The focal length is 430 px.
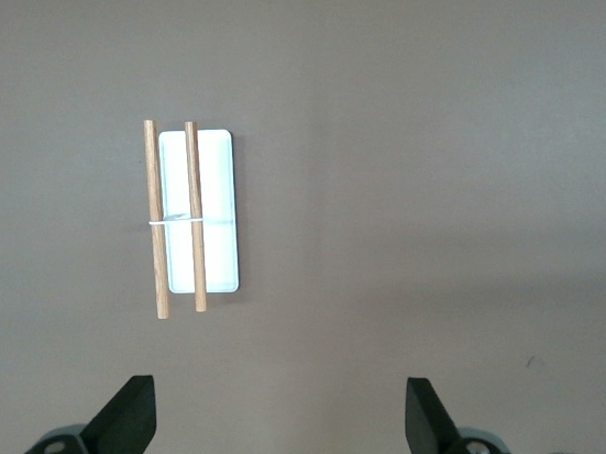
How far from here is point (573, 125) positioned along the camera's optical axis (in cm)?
61.6

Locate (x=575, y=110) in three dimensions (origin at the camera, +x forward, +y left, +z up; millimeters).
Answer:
(614, -395, 169)

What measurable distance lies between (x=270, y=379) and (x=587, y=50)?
67.5 cm

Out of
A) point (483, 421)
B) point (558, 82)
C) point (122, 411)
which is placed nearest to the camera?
point (122, 411)

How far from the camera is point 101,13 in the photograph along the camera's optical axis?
0.63 m

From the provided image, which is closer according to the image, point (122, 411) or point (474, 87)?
point (122, 411)

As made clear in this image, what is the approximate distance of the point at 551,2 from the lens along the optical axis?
0.60 m

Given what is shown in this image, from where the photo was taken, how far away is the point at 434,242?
0.64 metres

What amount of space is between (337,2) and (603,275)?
1.850 feet

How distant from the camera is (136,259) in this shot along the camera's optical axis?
0.66 m

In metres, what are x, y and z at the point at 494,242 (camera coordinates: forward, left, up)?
(0.633, -0.287, -0.023)

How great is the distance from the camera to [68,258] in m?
0.66

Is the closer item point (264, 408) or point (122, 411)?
point (122, 411)

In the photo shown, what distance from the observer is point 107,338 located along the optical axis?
667 millimetres

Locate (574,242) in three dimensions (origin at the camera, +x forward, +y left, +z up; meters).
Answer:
(0.629, -0.407, -0.023)

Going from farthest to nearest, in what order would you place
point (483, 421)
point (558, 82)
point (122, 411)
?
1. point (483, 421)
2. point (558, 82)
3. point (122, 411)

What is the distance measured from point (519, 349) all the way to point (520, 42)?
0.45 m

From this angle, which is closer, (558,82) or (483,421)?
(558,82)

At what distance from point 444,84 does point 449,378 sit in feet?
1.46

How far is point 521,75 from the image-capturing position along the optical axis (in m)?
0.61

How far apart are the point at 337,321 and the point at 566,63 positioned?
0.50 m

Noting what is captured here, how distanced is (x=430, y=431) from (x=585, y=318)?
0.66 metres

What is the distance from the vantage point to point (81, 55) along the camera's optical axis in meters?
0.63
